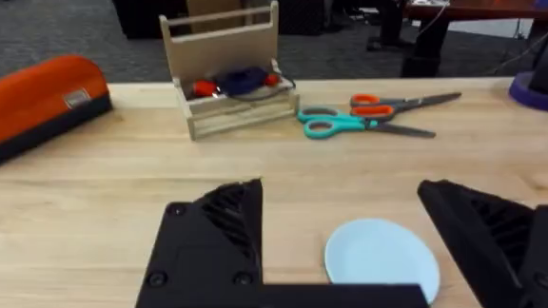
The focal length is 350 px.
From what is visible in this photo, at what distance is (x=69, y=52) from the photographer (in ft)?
9.642

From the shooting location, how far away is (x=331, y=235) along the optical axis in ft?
1.310

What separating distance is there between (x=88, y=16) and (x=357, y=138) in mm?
4017

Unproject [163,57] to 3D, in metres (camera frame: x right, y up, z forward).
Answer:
(-0.911, 0.792, 2.835)

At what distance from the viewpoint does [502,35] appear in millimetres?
2972

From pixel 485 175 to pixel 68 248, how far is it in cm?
53.1

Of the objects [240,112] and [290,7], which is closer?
[240,112]

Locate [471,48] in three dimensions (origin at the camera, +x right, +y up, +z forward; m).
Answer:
(1.552, 0.826, 2.799)

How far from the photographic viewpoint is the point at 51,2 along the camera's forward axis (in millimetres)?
4055

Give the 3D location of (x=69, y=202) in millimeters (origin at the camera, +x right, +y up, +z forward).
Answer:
(-264, -62, 438)

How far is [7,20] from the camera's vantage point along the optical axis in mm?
3582

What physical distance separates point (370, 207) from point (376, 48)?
269.0cm

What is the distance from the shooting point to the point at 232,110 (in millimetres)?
576

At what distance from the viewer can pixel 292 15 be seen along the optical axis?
302.6 cm

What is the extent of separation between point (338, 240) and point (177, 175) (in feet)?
0.769

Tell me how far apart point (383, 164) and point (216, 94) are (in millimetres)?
291

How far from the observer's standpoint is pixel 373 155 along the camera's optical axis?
0.507 m

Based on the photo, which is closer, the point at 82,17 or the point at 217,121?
the point at 217,121

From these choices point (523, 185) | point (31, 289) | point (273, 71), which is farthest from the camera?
point (273, 71)

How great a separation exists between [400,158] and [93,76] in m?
0.505

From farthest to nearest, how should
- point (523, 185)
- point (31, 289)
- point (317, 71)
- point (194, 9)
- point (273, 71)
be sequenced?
1. point (194, 9)
2. point (317, 71)
3. point (273, 71)
4. point (523, 185)
5. point (31, 289)

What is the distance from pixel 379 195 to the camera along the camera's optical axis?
446mm

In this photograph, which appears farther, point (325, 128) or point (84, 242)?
point (325, 128)
